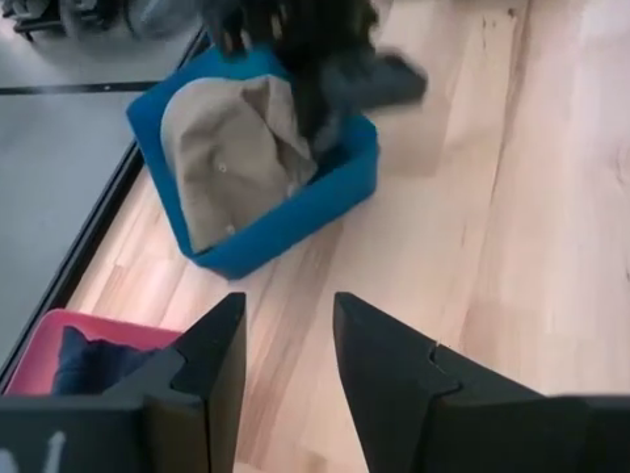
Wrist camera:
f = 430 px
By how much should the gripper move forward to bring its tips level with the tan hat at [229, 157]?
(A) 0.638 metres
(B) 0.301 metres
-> B
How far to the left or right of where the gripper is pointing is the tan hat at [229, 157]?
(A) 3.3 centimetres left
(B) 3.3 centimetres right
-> A
